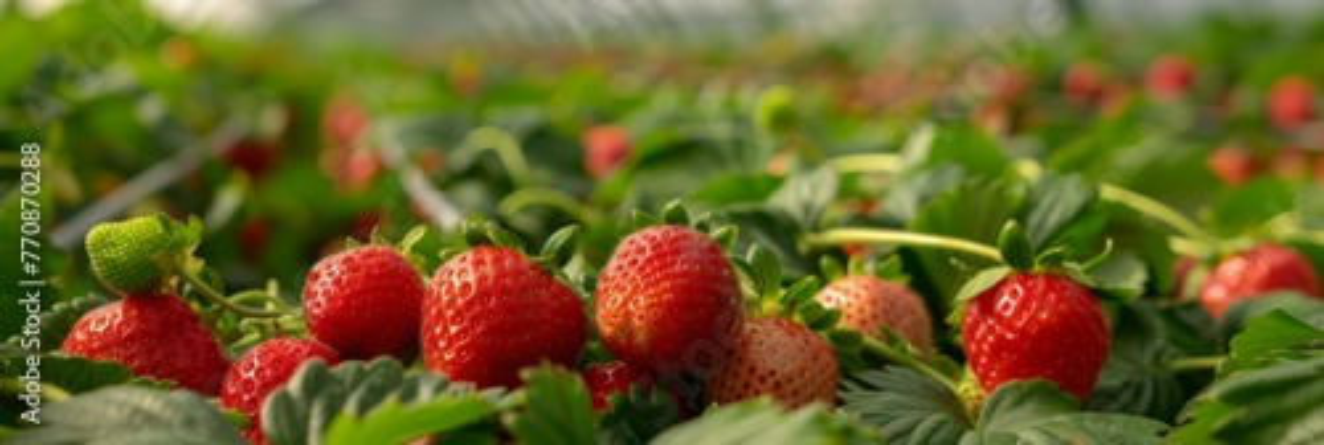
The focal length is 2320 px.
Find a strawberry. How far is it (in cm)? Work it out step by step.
Pixel: (1031, 321)
Endpoints: (986, 271), (1092, 388)
Apparent size = sqrt((1092 - 986)^2 + (388 - 271)^2) = 158 px
Real size ≈ 3.7 cm
Depth = focal length * real size / apparent size = 2320 * 3.7 / 158 = 54.3 cm
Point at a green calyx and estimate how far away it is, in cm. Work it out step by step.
Pixel: (1036, 263)
Endpoints: (957, 292), (1139, 290)
Apparent size = sqrt((1139 - 957)^2 + (292 - 290)^2) = 182 px
Real size ≈ 4.3 cm
Depth = focal length * real size / apparent size = 2320 * 4.3 / 182 = 54.8 cm
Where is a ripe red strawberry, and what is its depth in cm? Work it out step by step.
Pixel: (152, 340)
Endpoints: (78, 321), (229, 361)
Apparent size = sqrt((229 - 78)^2 + (361 - 321)^2) = 156 px
Real size ≈ 3.5 cm
Depth = focal length * real size / apparent size = 2320 * 3.5 / 156 = 52.1 cm
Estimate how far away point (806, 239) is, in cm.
66.2
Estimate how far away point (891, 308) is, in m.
0.566
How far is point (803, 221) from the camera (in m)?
0.666
